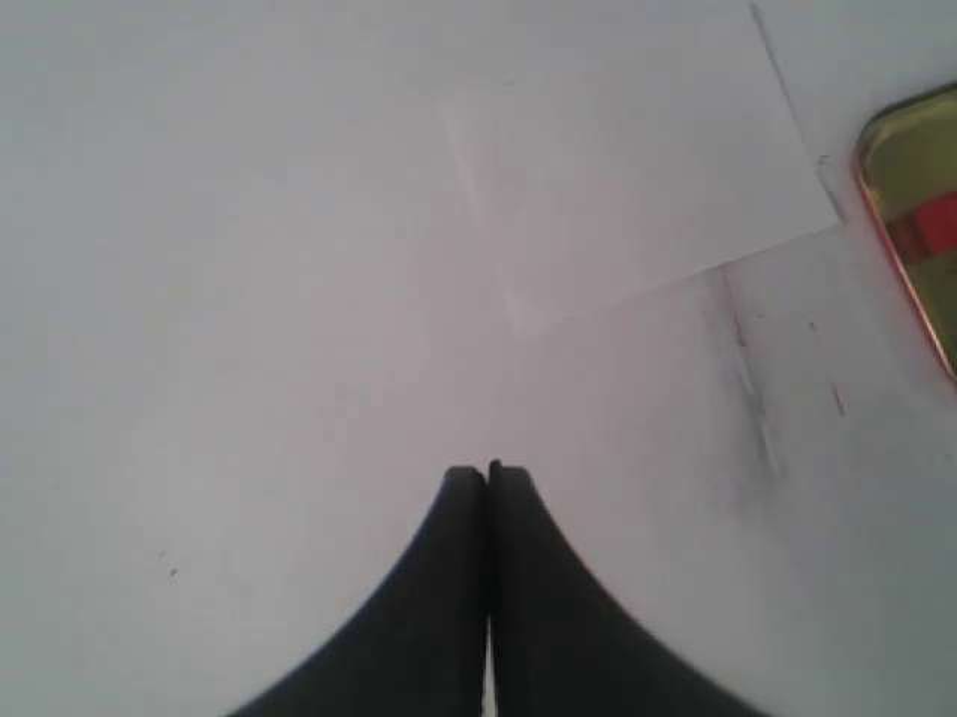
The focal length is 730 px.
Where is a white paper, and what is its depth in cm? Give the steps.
Pixel: (622, 172)
Edges: (478, 220), (788, 108)
Apparent size = √((788 - 478)² + (220 - 108)²) = 330 px
True size ≈ 14.2 cm
Distance from the camera = focal length × true size / apparent size = 730 × 14.2 / 330 = 31.4 cm
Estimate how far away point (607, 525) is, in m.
0.29
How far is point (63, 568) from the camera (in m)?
0.29
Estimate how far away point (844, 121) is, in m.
0.32
